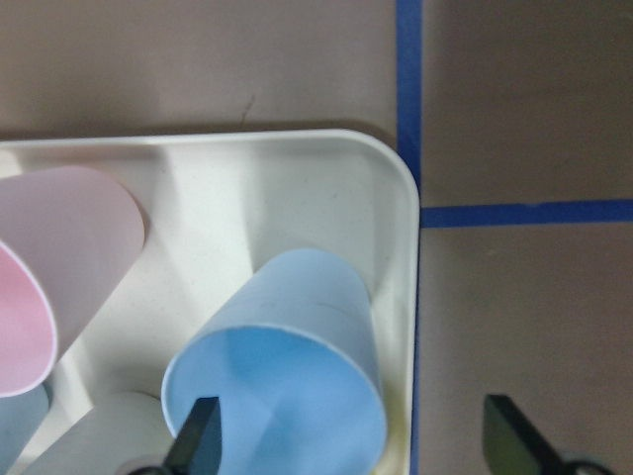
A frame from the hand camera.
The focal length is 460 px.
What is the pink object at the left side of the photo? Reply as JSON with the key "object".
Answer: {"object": "cup"}
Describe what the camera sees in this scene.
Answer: A white tray with rounded corners sits on a grey-brown surface marked with strips of blue tape. Several plastic cups lie on their sides in the tray, including a pink one and a light blue one. Two dark gripper fingers show at the bottom edge of the view.
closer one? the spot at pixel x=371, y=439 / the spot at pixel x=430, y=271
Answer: the spot at pixel x=371, y=439
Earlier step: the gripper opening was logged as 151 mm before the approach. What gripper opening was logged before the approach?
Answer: The logged gripper opening was 151 mm.
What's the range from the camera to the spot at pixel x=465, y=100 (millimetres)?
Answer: Looks like 185mm.
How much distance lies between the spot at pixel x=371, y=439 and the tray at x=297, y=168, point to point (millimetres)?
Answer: 113mm or so.
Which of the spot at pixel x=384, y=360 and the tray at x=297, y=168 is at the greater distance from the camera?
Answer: I'd go with the spot at pixel x=384, y=360.
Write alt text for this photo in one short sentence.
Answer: Pastel cups lying in a white tray, seen from above by a gripper camera.
